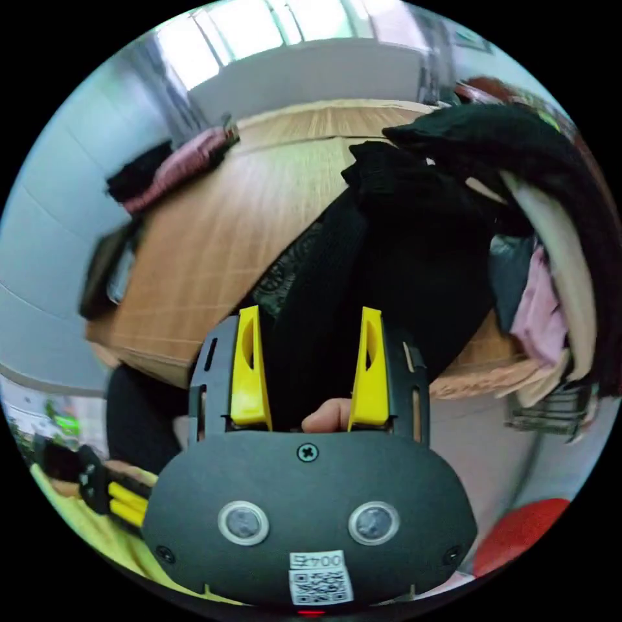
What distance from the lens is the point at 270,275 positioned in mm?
286
